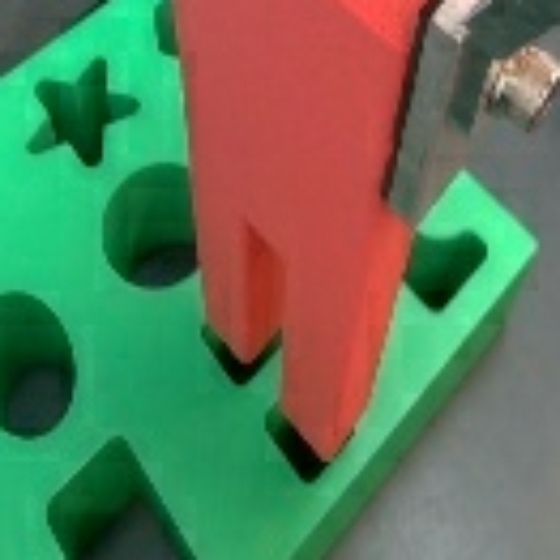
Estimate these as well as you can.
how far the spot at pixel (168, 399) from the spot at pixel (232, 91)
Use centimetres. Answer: 14 cm
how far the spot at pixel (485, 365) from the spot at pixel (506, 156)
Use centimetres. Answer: 10 cm
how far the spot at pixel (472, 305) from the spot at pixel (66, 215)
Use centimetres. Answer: 18 cm
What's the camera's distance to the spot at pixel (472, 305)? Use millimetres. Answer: 286 mm
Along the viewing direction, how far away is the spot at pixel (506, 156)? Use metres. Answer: 0.38 m
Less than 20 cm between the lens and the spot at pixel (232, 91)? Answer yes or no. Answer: Yes
